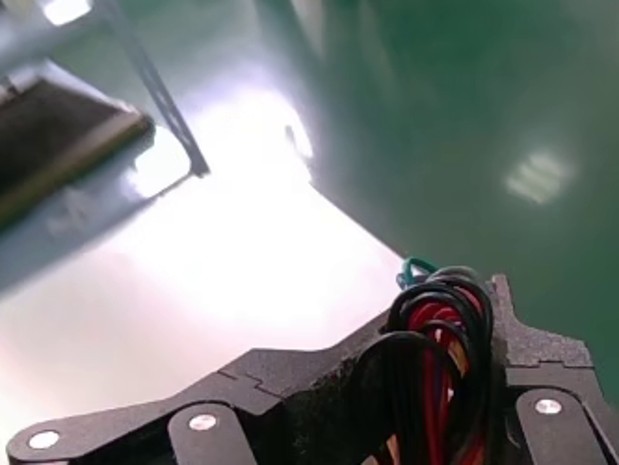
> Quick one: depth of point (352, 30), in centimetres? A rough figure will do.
290 cm
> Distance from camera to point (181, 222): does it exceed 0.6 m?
Yes
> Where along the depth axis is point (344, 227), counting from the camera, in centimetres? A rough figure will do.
86 cm
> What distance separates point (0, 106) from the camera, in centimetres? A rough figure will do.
206 cm
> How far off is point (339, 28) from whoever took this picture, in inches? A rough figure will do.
116 in
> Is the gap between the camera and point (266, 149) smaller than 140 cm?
No
